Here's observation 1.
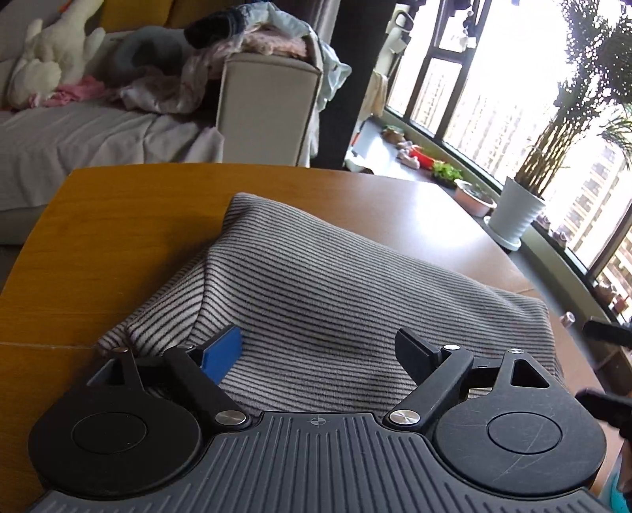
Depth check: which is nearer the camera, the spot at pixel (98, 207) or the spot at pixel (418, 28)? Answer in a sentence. In this photo, of the spot at pixel (98, 207) and the spot at pixel (418, 28), the one closer to the camera is the spot at pixel (98, 207).
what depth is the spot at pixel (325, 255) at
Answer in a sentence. From where the picture was taken, the spot at pixel (325, 255) is about 7.7 inches away.
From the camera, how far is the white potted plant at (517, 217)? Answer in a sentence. The z-distance from the camera to the white potted plant at (517, 217) is 58.3 inches.
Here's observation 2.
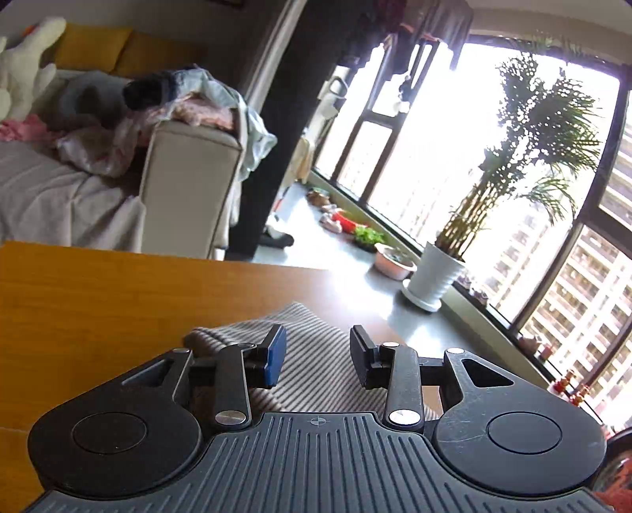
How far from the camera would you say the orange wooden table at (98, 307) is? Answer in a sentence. The orange wooden table at (98, 307) is at a depth of 9.7 inches.
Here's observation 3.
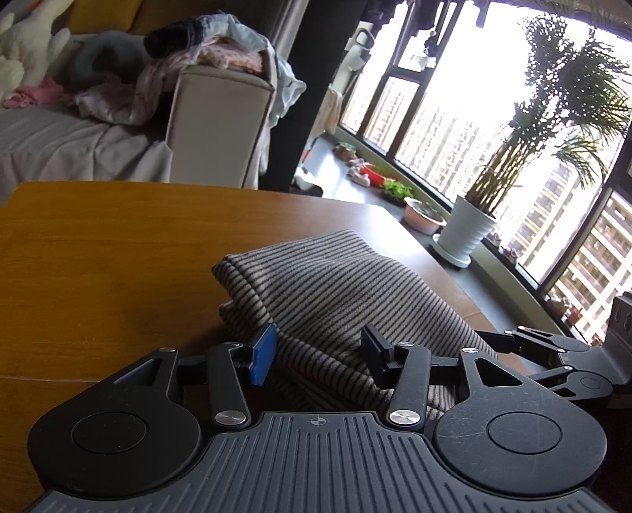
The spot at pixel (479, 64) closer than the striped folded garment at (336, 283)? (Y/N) N
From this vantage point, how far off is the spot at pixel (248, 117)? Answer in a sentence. From where the picture was taken, the spot at pixel (248, 117) is about 25.4 inches away.
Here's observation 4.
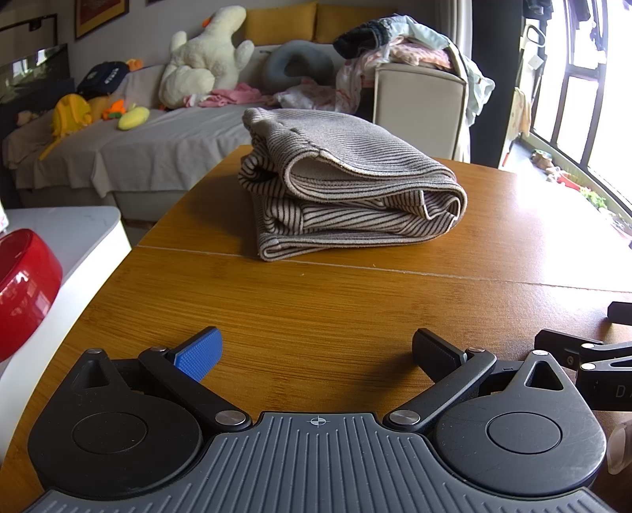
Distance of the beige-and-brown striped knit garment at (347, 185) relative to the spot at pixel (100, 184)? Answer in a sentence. The distance from the spot at pixel (100, 184) to the beige-and-brown striped knit garment at (347, 185) is 48.7 inches.
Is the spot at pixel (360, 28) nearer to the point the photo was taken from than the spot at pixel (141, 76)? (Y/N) Y
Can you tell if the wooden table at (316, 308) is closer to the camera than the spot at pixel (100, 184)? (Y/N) Y
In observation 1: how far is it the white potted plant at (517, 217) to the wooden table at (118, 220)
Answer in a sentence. The segment joining the white potted plant at (517, 217) and the wooden table at (118, 220) has a length of 74.4 inches.
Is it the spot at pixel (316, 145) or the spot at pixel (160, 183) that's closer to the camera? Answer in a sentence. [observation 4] Between the spot at pixel (316, 145) and the spot at pixel (160, 183), the one more in the foreground is the spot at pixel (316, 145).
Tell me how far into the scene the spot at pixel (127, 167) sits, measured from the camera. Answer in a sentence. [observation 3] Along the camera's viewing axis, the spot at pixel (127, 167) is 22.8 inches out.
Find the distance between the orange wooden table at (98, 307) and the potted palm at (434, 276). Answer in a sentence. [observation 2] From the orange wooden table at (98, 307) to the potted palm at (434, 276) it is 70.7 inches.
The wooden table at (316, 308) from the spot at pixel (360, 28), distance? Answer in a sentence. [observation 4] The wooden table at (316, 308) and the spot at pixel (360, 28) sit about 31.7 inches from each other.
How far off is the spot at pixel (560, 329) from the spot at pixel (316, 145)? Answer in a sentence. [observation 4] The straight-line distance between the spot at pixel (316, 145) and the spot at pixel (560, 329) is 8.3 inches.
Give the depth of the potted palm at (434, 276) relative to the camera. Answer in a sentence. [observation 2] From where the picture was taken, the potted palm at (434, 276) is about 69.3 inches away.
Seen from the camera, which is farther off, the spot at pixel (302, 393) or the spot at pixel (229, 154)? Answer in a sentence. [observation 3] Of the spot at pixel (302, 393) and the spot at pixel (229, 154), the more remote from the camera is the spot at pixel (229, 154).
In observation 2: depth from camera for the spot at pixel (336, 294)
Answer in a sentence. The camera sees the spot at pixel (336, 294) at a depth of 19.2 inches.
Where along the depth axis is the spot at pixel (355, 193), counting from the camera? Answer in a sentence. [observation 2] Relative to the camera, the spot at pixel (355, 193) sits at a depth of 127.7 inches.
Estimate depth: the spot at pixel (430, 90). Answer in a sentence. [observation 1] The image puts the spot at pixel (430, 90) at a depth of 107.3 inches.
